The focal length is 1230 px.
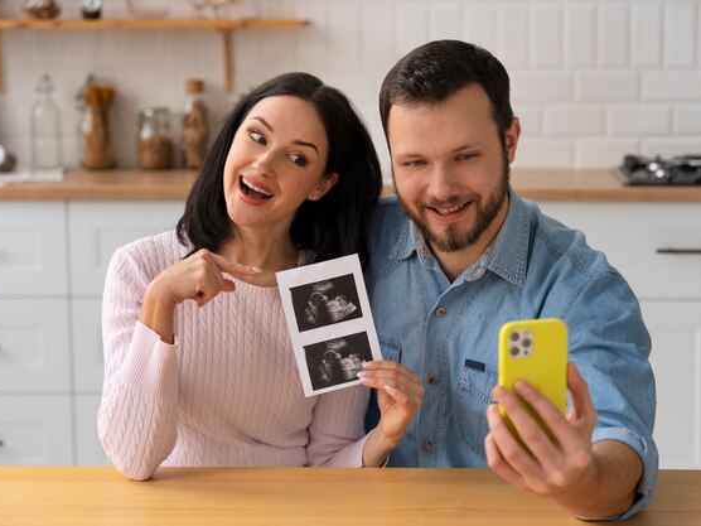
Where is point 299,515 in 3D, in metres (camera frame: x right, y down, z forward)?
(-0.07, 0.34, 1.66)

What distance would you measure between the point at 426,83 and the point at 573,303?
43cm

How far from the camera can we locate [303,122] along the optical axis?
86.2 inches

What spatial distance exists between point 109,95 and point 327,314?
2674 millimetres

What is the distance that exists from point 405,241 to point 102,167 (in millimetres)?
2390

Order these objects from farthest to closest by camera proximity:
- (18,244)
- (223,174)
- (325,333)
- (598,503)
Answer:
(18,244)
(223,174)
(325,333)
(598,503)

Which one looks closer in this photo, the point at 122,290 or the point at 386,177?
the point at 122,290

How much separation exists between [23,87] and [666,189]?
232 centimetres

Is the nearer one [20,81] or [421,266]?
[421,266]

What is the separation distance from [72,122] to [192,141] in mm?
484

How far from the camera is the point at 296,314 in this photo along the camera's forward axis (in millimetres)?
1921

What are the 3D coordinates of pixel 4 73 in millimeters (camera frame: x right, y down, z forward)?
(-1259, -688, 4471)

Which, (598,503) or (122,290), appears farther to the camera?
(122,290)

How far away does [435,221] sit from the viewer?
206 cm

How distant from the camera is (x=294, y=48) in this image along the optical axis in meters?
4.39

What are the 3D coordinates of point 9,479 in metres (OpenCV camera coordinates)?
(-0.50, 0.32, 1.79)

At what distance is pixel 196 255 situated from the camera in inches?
79.8

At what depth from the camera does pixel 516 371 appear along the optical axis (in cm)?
146

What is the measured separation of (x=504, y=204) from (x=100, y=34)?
2701 mm

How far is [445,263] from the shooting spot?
217 cm

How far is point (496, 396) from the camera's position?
1.44 metres

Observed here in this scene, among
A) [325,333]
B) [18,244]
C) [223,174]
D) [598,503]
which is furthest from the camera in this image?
[18,244]

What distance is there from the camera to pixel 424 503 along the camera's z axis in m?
1.69
